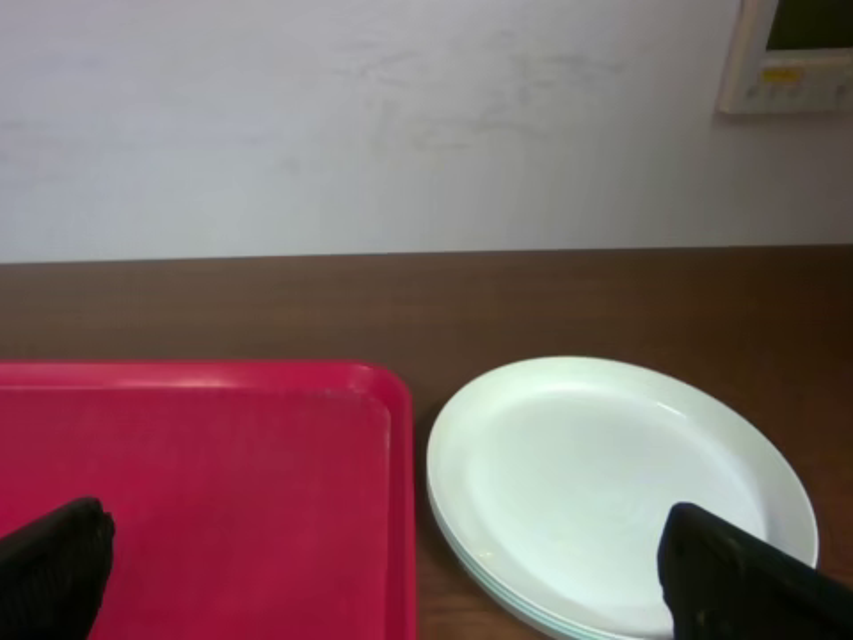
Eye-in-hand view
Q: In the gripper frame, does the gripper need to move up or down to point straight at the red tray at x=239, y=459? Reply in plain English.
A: To aim directly at the red tray at x=239, y=459, the end effector must shift, in its own frame, down.
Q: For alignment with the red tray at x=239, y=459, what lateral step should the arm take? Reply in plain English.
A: The sideways correction needed to align the end effector with the red tray at x=239, y=459 is 89 mm left.
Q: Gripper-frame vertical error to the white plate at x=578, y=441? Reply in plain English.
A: The TCP, moving up or down in the tool frame to center on the white plate at x=578, y=441, needs to go 142 mm down.
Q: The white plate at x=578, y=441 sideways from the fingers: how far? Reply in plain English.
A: The left/right gap between the gripper fingers and the white plate at x=578, y=441 measures 118 mm right.
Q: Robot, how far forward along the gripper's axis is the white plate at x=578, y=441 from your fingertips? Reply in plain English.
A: Only counting the approach direction, the white plate at x=578, y=441 is forward of the fingertip plane by 216 mm.
